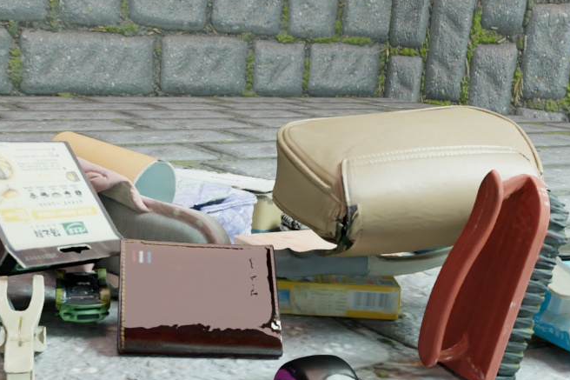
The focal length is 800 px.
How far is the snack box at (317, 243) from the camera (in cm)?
82.8
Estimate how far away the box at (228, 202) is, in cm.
98.5
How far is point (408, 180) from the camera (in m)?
0.586
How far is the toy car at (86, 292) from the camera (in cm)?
63.6
